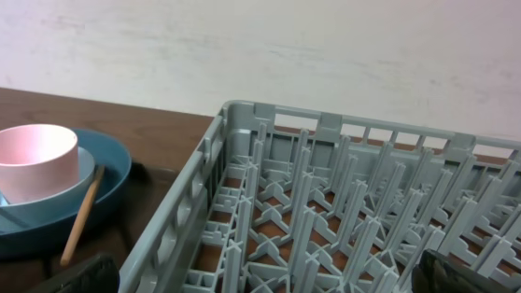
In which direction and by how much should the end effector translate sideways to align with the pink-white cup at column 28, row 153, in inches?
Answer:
Roughly 9.1 in left for the pink-white cup at column 28, row 153.
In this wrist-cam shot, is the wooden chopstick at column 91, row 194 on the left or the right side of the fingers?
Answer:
left
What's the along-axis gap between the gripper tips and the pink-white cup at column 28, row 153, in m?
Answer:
The pink-white cup at column 28, row 153: 0.202 m.
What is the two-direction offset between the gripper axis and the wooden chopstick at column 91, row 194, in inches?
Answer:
In the tool frame, pointing the fingers straight at the wooden chopstick at column 91, row 194 calls for a shift of 6.4 in left and 2.8 in down.
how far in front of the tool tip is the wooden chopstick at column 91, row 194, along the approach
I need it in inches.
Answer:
Around 6.9 in forward.
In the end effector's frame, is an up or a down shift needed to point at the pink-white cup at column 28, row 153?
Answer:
To aim directly at the pink-white cup at column 28, row 153, the end effector must shift, in its own frame, down.
